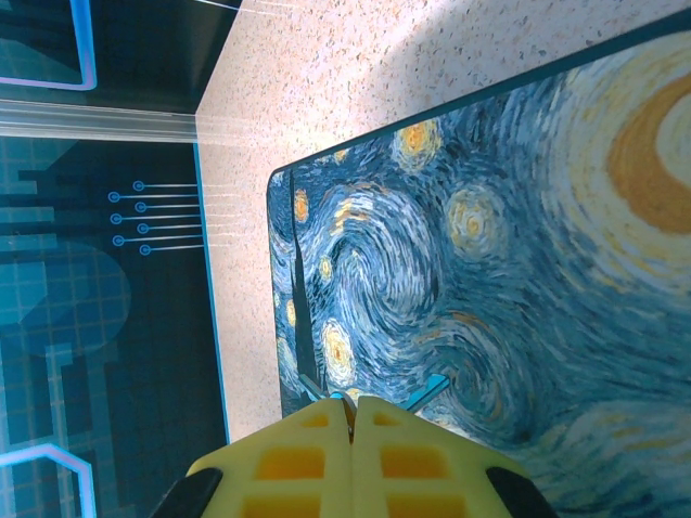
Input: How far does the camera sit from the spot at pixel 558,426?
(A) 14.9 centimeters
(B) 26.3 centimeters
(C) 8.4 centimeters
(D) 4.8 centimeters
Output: (C) 8.4 centimeters
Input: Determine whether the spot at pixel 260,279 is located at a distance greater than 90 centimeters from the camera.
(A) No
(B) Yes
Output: (A) No
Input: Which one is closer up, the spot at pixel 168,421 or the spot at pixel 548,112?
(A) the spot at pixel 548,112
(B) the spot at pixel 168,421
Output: (A) the spot at pixel 548,112
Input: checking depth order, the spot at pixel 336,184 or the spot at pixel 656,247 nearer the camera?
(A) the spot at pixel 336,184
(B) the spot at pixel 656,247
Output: (B) the spot at pixel 656,247
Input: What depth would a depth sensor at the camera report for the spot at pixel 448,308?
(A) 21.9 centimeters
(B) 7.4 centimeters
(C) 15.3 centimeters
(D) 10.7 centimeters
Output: (D) 10.7 centimeters
